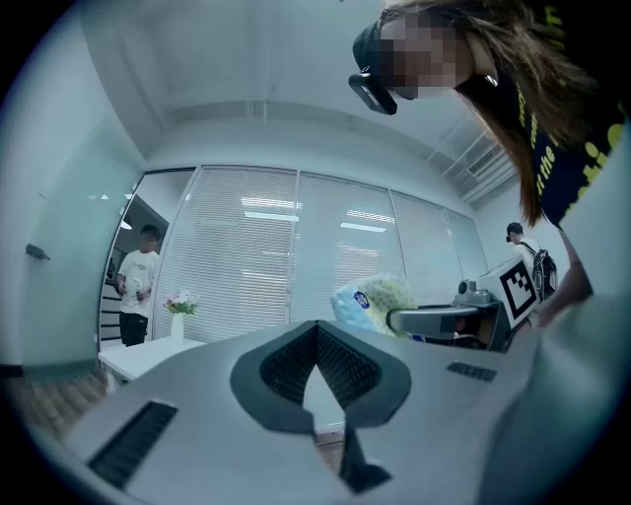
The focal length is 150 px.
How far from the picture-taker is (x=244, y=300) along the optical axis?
3.277ft

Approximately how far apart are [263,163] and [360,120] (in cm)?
165.5

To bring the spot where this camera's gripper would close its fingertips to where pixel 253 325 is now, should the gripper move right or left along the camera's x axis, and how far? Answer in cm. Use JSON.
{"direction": "left", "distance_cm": 45.0}

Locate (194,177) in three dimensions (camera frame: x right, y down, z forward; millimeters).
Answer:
(-1273, -777, 1213)

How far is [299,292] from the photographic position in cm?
108.7

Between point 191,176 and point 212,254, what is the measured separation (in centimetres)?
97.7

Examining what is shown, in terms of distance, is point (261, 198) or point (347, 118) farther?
point (347, 118)

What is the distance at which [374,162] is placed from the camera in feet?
5.76

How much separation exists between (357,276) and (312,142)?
1.70 metres

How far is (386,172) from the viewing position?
1.74m

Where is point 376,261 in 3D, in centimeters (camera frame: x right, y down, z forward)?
(54.4, 9.9, 129.1)

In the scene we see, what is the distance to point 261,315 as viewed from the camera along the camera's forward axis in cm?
98.8

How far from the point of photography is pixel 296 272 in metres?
1.13

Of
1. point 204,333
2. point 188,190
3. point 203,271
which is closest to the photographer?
point 204,333

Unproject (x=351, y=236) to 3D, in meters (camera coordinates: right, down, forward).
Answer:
(0.324, -0.135, 1.333)

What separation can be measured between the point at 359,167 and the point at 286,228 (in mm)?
1212

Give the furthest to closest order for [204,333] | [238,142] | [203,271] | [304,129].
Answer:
1. [304,129]
2. [238,142]
3. [203,271]
4. [204,333]

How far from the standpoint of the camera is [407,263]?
1.34 metres

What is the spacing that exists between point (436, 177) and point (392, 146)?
96.2 cm

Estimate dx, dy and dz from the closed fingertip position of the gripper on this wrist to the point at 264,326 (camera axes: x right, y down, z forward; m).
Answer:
(-0.372, 0.487, 0.850)

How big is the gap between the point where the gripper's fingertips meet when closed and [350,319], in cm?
6.8

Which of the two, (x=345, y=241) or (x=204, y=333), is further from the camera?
(x=345, y=241)

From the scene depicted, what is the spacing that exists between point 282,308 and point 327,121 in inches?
100.07

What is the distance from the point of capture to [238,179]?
1.33 m

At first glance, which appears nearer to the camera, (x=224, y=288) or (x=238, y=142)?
(x=224, y=288)

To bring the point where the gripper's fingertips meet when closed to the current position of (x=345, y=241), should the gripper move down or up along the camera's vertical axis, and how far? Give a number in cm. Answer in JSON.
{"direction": "up", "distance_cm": 14.1}

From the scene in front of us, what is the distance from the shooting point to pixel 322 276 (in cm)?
116.3
